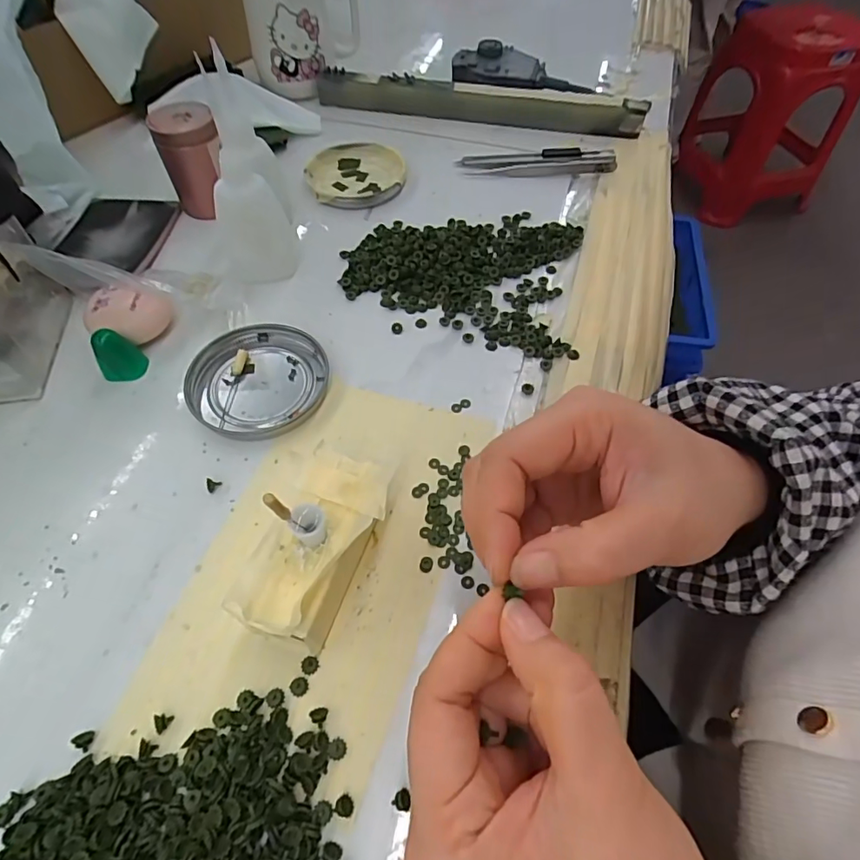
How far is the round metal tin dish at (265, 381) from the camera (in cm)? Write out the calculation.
Opposite edges: (183, 381), (329, 381)
True size ≈ 8.5 cm
Apparent size = 329 − 183 = 146 px
Focal length ≈ 510 px
Distance from the camera = focal length × true size / apparent size = 510 × 8.5 / 146 = 29.7 cm
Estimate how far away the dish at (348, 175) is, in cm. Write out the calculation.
Opposite edges: (304, 175), (406, 175)
True size ≈ 8.4 cm
Apparent size = 406 − 304 = 102 px
Distance from the camera = focal length × true size / apparent size = 510 × 8.4 / 102 = 42.0 cm
